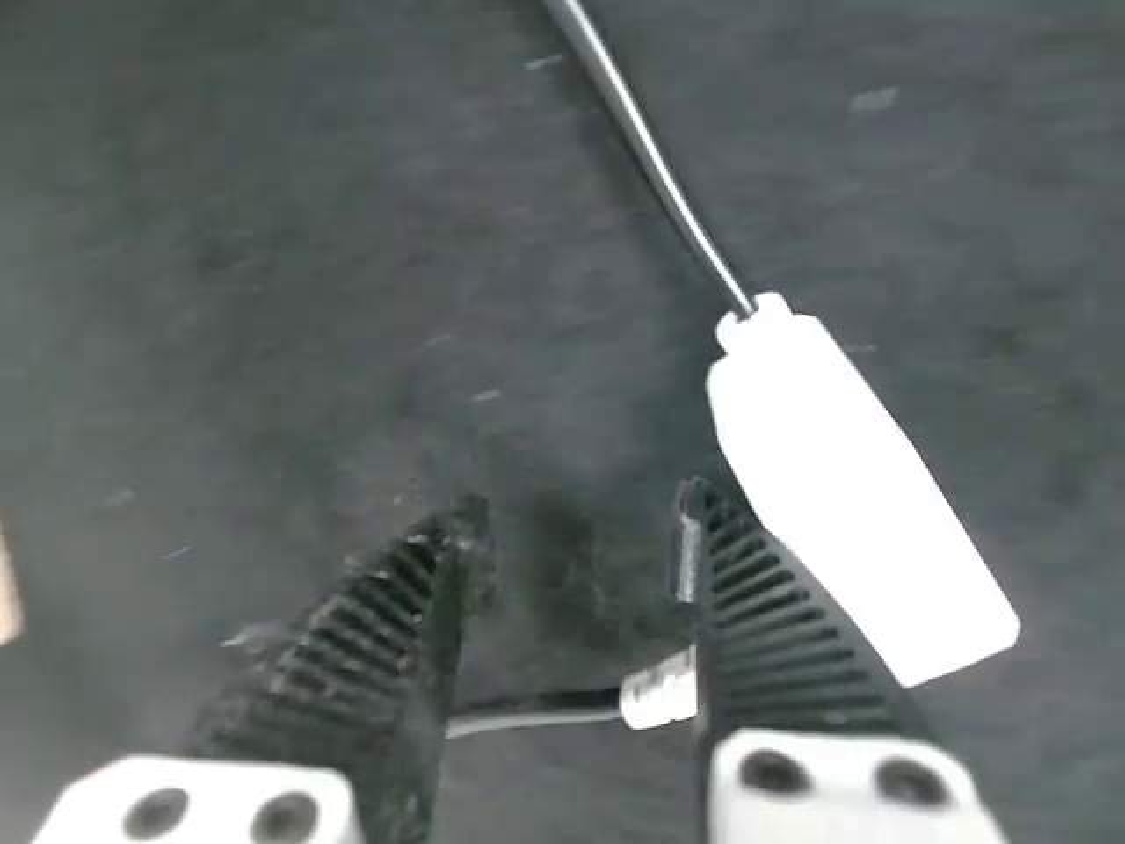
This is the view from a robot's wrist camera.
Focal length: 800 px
Can you tell how far the white plug is from the camera? I need it in inches.
4
Looking at the white plug, how wide is it? I need it in inches.
1
How much distance lies between the black worktop at (231, 231) and the white plug at (862, 509), point to point? I need it in inches.
4
What's the depth to the black worktop? I need it in inches.
5
